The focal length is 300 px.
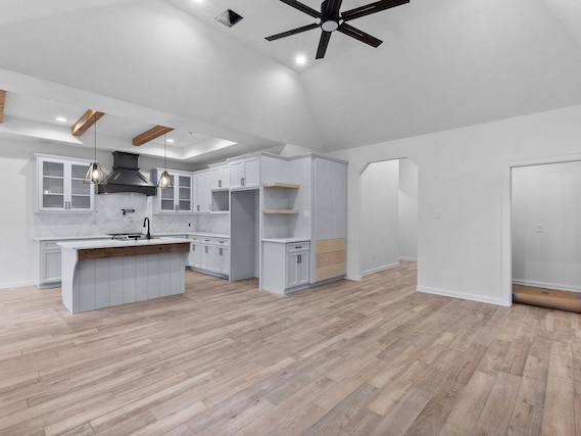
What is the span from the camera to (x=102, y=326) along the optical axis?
3554 millimetres

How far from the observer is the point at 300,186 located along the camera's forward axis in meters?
5.59

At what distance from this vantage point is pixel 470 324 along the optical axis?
141 inches

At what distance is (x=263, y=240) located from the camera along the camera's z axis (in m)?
5.24

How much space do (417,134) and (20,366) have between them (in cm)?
586

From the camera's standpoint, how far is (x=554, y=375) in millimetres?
2415

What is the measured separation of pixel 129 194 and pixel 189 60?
428 centimetres

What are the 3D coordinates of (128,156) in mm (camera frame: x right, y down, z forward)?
(-3608, -1365, 6680)

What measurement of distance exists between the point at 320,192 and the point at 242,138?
67.8 inches

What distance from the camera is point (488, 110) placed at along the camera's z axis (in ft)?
14.0

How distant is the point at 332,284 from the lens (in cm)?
573

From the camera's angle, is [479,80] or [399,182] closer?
[479,80]

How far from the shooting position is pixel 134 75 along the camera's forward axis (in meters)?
3.58

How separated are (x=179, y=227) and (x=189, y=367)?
18.6 ft

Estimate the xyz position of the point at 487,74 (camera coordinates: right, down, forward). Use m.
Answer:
(2.57, -1.88, 3.84)

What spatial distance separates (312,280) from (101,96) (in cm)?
414

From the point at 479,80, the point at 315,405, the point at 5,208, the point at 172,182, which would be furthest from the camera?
the point at 172,182

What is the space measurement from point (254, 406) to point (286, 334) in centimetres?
126

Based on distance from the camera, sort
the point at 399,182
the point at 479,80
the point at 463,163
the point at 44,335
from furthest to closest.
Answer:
1. the point at 399,182
2. the point at 463,163
3. the point at 479,80
4. the point at 44,335

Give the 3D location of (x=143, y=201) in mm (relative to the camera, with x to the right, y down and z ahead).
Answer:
(-3525, -394, 7202)

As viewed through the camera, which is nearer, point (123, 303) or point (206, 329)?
point (206, 329)

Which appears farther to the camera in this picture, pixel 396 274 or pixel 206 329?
pixel 396 274

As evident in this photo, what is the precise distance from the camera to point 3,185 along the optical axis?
5.52 meters
